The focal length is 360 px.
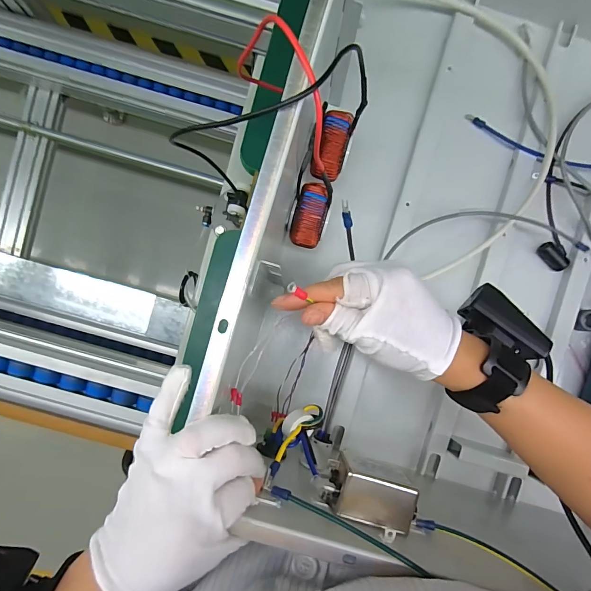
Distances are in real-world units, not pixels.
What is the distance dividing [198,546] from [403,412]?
32.7 centimetres

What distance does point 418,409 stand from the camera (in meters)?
0.46

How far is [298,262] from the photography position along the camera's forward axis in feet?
1.58

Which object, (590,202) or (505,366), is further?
(590,202)

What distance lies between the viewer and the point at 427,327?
9.74 inches

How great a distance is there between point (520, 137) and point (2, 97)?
1.31 metres

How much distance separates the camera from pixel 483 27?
0.50 meters

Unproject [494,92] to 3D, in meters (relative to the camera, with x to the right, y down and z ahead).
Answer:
(0.259, -0.258, 0.500)

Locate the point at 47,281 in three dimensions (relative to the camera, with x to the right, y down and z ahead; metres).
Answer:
(-0.637, -0.026, 0.938)

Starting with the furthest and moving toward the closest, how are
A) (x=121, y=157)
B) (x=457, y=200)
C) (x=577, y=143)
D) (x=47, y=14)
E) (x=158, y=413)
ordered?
(x=121, y=157), (x=47, y=14), (x=577, y=143), (x=457, y=200), (x=158, y=413)

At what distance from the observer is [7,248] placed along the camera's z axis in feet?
3.34

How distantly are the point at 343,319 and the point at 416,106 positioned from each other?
14.82 inches

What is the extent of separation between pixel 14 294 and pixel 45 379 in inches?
21.38

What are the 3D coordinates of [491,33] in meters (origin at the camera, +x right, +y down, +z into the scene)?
(0.251, -0.330, 0.502)

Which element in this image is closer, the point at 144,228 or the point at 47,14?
the point at 47,14

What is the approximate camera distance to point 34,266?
938 millimetres

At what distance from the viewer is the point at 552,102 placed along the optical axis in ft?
1.59

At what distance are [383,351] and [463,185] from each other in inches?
13.19

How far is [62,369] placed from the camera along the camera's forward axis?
20.38 inches

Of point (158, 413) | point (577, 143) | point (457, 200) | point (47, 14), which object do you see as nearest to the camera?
point (158, 413)

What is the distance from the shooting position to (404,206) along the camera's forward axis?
1.551ft

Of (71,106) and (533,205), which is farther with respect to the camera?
(71,106)

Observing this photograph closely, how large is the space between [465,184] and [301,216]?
0.795 feet
